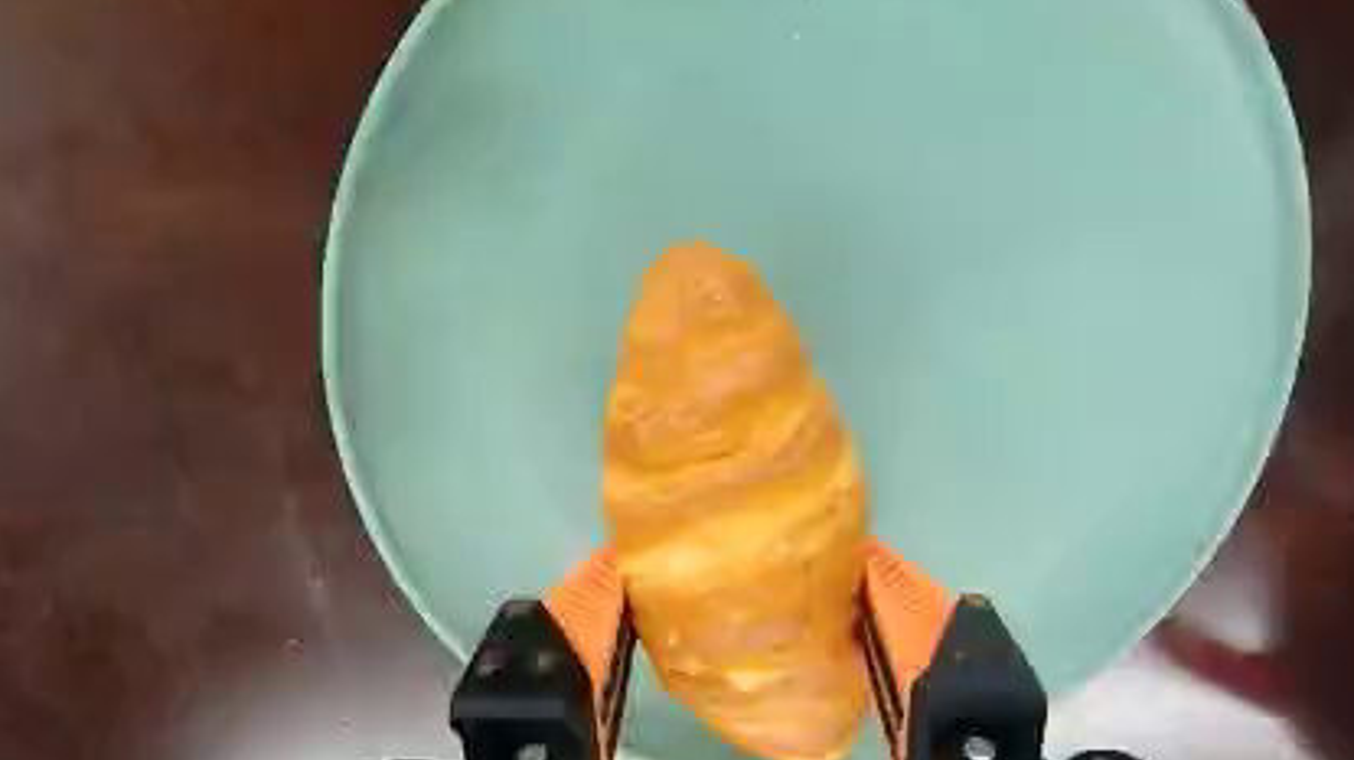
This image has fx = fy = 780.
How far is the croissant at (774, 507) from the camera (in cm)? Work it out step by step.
Actual span ≈ 5.8 cm
Opposite edges: (605, 507), (866, 507)
Span in pixels = 866 - 605 = 261 px
Distance from the camera = focal length * actual span / span in pixels = 780 * 5.8 / 261 = 17.3 cm
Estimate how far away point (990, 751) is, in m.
0.13
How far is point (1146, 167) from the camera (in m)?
0.20
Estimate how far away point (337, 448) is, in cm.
20.2
